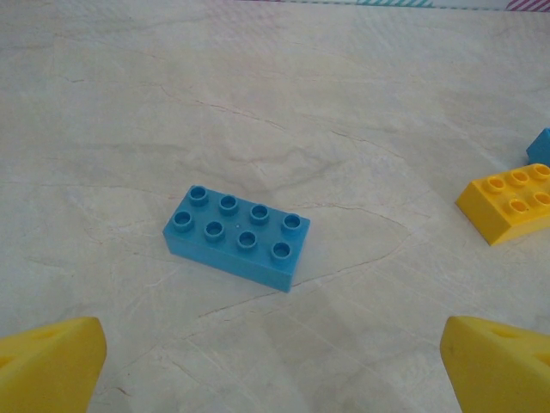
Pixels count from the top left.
> I'd like the distance from the camera to the yellow brick seen at 511,202.
169 mm
> Tell me how far into the scene the blue eight-stud brick seen at 237,237 sits, measured from the camera.
153 mm
> What's the distance from my viewpoint to the surface at 287,33?
313 mm
> From the camera's point of view, which is nearer: the surface at 222,77 or the surface at 133,219?
the surface at 133,219
> From the camera's viewpoint, is the surface at 382,16 closer in than the surface at 15,146?
no
